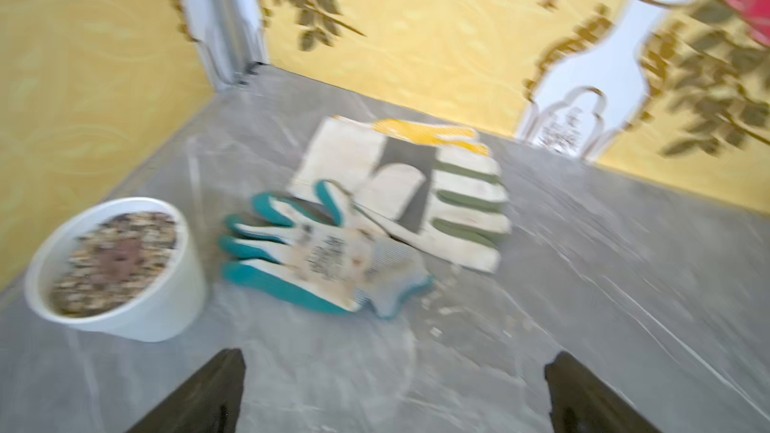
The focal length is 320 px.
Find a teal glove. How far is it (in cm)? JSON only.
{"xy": [330, 267], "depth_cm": 31.2}
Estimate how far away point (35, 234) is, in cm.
33.9
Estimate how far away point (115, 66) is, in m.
0.368
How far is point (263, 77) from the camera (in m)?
0.506
